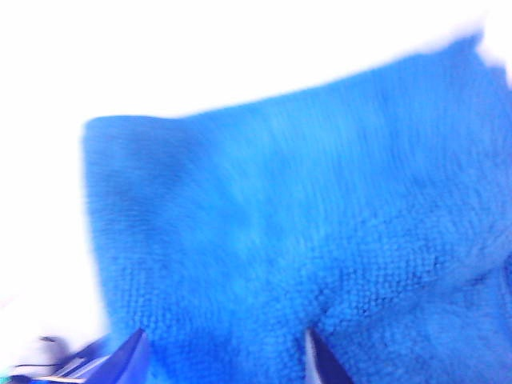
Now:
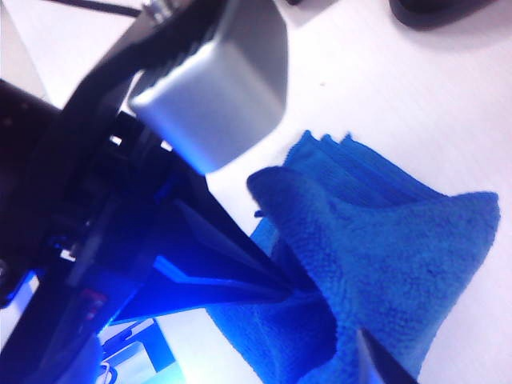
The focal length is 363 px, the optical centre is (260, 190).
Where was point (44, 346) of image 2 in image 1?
moved
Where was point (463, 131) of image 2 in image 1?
out of view
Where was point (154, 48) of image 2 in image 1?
moved
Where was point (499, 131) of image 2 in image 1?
out of view
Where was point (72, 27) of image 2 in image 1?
out of view
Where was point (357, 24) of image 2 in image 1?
out of view
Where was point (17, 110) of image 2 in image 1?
out of view
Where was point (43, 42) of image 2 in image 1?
out of view
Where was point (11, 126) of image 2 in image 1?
out of view
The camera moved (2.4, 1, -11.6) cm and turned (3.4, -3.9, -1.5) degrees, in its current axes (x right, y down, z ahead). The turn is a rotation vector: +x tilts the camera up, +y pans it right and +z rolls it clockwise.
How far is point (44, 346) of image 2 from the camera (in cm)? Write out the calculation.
Match in image 1: it moved, so can't triangulate
Depth by eye ≈ 9.7 cm
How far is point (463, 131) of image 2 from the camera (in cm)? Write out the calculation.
Match in image 1: out of view, so can't triangulate
Depth by eye ≈ 22.5 cm
